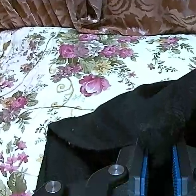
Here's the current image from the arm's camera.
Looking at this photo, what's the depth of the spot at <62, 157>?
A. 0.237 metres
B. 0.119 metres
A
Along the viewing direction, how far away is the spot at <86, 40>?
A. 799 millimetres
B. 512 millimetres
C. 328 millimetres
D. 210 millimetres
B
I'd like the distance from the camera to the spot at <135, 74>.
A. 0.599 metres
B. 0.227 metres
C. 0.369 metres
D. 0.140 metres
C
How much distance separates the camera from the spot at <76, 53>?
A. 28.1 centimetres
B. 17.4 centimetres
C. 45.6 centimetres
C
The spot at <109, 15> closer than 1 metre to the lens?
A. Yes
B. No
A
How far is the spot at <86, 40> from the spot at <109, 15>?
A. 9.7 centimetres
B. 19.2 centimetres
A
